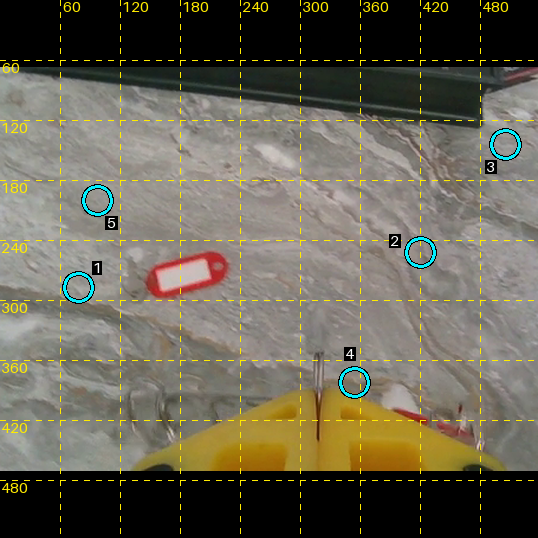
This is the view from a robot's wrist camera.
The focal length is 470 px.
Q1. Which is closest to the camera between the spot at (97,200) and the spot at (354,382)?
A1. spot at (354,382)

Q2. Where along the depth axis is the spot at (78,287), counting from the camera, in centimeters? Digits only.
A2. 28.9

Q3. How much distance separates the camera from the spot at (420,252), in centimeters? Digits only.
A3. 28.6

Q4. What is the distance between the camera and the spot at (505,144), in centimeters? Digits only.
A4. 31.7

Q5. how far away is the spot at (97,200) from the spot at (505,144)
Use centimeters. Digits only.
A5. 28.6

